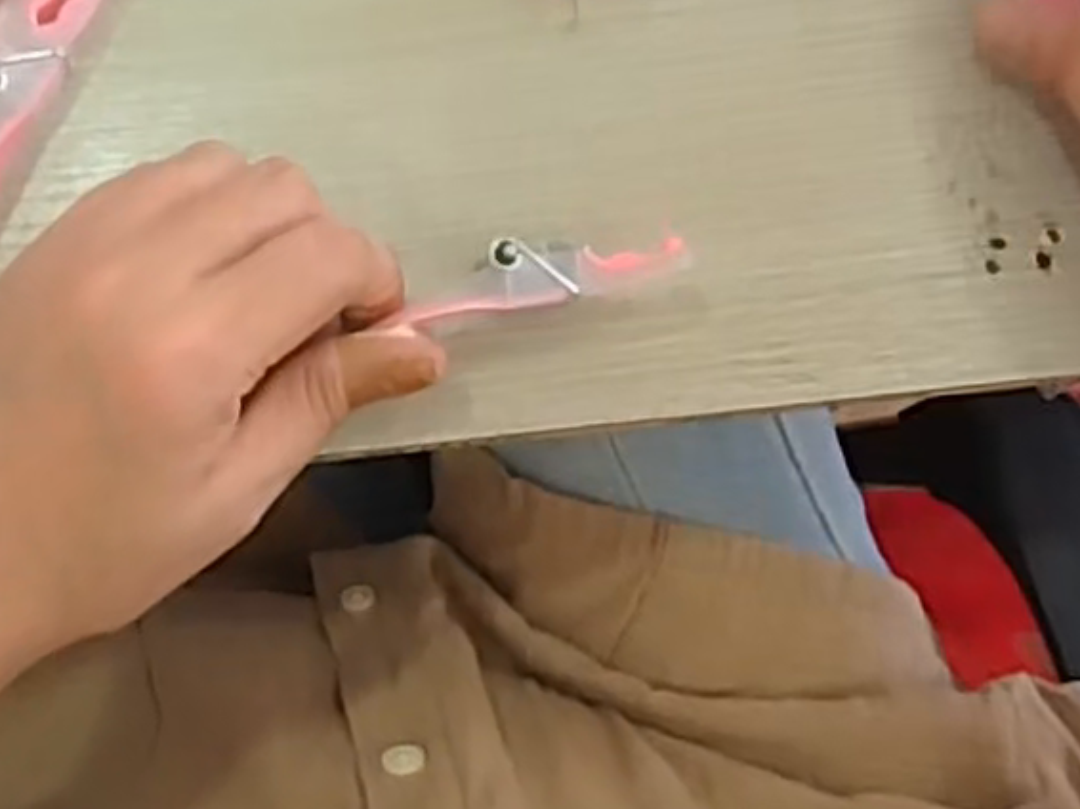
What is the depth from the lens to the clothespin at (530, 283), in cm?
28.8
